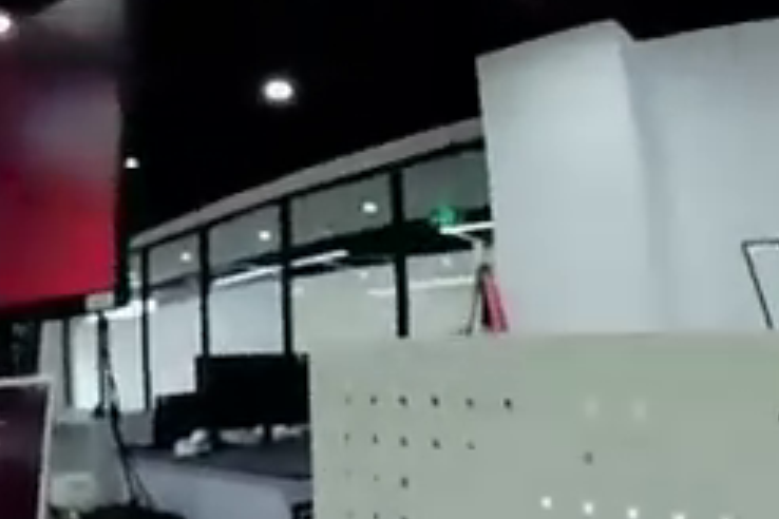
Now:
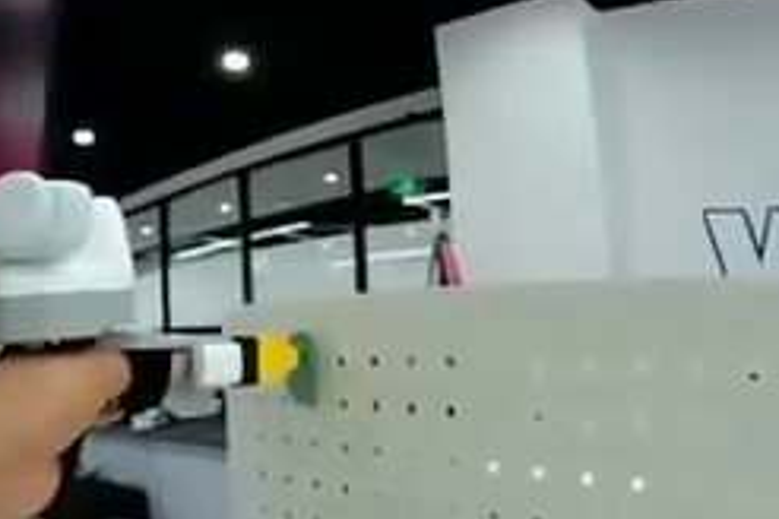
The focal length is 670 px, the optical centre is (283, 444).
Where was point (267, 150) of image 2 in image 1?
[308, 179]
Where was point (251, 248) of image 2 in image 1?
[291, 276]
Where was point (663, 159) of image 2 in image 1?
[703, 190]
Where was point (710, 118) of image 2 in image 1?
[749, 148]
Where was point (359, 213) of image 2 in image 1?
[399, 243]
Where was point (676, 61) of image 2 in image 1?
[714, 91]
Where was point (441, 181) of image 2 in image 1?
[483, 212]
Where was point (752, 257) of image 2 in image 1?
out of view
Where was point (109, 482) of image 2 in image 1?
[150, 509]
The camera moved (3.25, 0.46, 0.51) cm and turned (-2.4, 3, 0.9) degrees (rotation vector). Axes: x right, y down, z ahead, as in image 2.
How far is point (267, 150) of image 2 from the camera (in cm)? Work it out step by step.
Same point in image 1: (308, 179)
Lens distortion: too large to triangulate
Depth by eye ≈ 445.7 cm
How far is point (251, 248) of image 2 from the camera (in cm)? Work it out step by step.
Same point in image 1: (291, 276)
Lens distortion: small
With the camera's turn undone = (291, 276) rotated by (2.4, -3, -0.9) degrees = (253, 246)
Shift in x = 253 - 251 = 2 px, too small to triangulate
Depth by eye ≈ 474.1 cm
